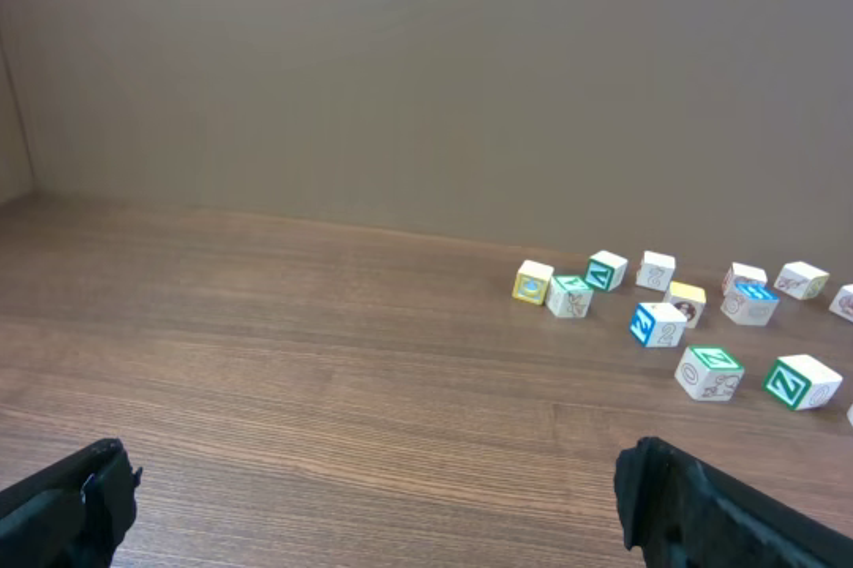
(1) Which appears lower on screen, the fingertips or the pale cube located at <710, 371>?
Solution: The fingertips.
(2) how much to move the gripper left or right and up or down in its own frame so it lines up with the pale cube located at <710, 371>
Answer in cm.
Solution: 24.7 cm right, then 15.5 cm down.
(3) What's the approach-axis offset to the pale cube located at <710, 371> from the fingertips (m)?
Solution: Approximately 0.246 m.
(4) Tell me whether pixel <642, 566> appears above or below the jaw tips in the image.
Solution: Below.
